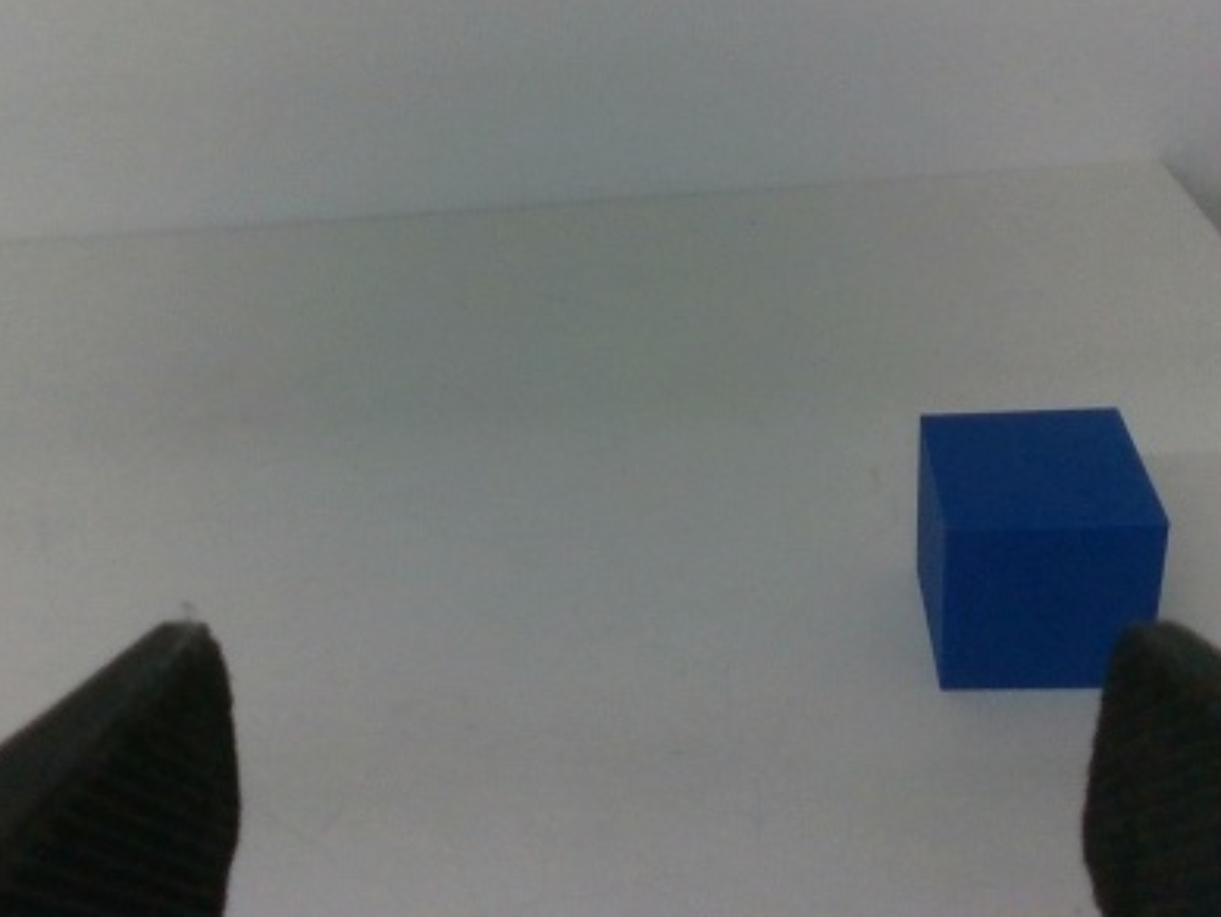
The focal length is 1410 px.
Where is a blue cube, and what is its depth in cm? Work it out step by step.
Location: (1037, 543)
Endpoints: (1040, 410), (1048, 685)
Span in pixels = √((1048 - 1040)² + (685 - 410)²) = 275 px
Actual span ≈ 6.8 cm
Distance from the camera = focal length × actual span / span in pixels = 1410 × 6.8 / 275 = 34.9 cm
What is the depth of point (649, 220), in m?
0.622
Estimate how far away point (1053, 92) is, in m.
0.614
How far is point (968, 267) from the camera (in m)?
0.555
